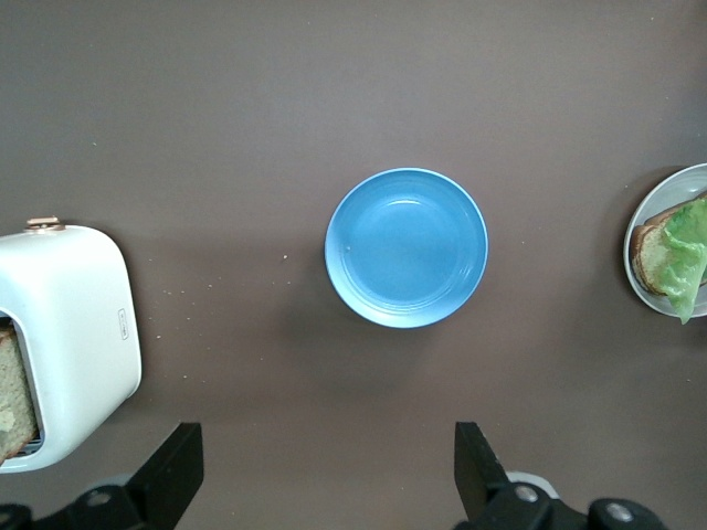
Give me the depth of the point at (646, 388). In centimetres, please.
60.2 centimetres
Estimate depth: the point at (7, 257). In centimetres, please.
37.6 centimetres
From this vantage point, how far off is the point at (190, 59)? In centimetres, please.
48.4 centimetres
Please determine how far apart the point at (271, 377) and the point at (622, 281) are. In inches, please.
19.1 inches
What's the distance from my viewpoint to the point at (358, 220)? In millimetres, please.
523 millimetres
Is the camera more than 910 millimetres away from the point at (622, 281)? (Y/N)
N
